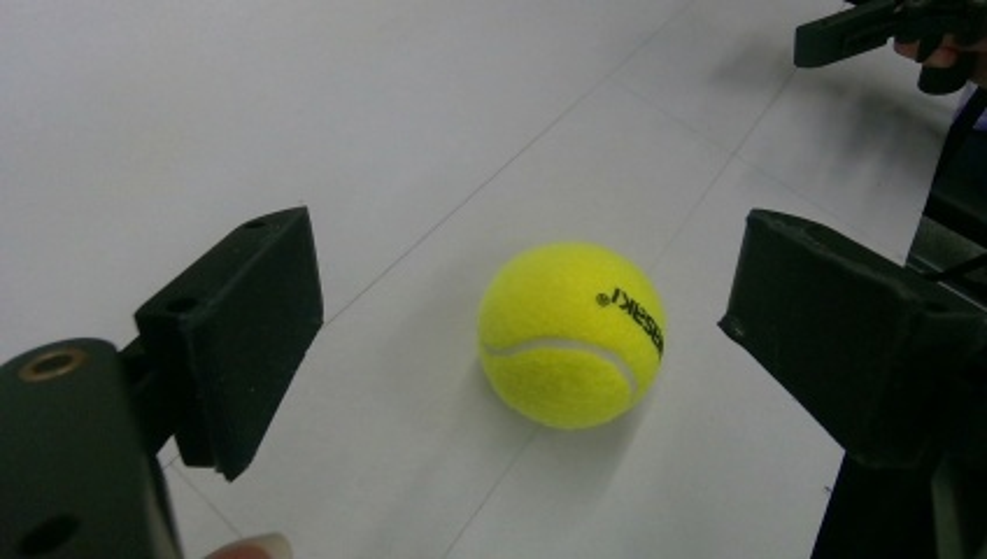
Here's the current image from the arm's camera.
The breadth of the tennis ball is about six centimetres.
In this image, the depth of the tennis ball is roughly fifteen centimetres.
